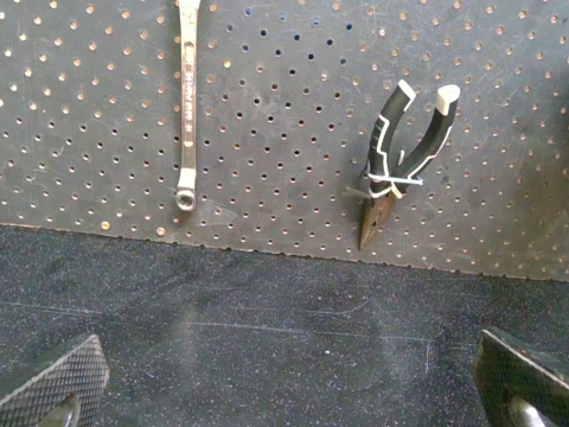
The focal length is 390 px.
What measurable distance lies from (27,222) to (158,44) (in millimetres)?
211

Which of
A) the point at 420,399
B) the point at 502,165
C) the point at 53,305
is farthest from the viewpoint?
the point at 502,165

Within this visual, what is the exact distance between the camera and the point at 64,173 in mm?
338

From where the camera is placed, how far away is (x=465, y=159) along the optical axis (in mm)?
340

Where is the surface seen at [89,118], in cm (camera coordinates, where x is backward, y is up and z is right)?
(-31.8, 8.0, -16.3)

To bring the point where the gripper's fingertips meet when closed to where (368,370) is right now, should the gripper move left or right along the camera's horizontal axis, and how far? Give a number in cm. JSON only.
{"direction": "right", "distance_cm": 6.1}

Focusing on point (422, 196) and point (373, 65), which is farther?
point (422, 196)

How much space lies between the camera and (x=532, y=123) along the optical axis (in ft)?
1.071

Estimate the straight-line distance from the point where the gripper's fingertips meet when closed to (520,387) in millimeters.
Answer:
52

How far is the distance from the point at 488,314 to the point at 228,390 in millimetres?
239

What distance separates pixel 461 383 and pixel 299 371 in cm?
11.8

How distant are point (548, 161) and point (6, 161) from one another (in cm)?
47.9

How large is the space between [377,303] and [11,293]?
296mm

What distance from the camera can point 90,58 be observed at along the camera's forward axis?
298 mm

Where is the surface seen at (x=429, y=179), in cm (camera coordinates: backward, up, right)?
(-34.8, 3.0, 13.1)

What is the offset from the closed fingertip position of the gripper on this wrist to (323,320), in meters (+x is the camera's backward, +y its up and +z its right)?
(-0.213, -0.050, 0.032)

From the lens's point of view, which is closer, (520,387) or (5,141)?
(520,387)

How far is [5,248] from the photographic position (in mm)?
334

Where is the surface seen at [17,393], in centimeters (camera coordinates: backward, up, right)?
(-7.1, -3.4, -5.0)

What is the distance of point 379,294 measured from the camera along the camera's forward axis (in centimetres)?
34.6

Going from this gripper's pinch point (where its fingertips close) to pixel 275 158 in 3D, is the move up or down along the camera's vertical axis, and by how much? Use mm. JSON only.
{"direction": "up", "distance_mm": 84}

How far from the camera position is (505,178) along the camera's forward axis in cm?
34.8

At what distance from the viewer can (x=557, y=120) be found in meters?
0.325

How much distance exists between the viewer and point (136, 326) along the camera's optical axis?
282 millimetres

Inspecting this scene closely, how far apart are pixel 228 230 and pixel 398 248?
6.61 inches

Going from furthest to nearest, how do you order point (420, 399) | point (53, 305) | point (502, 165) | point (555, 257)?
point (555, 257), point (502, 165), point (53, 305), point (420, 399)
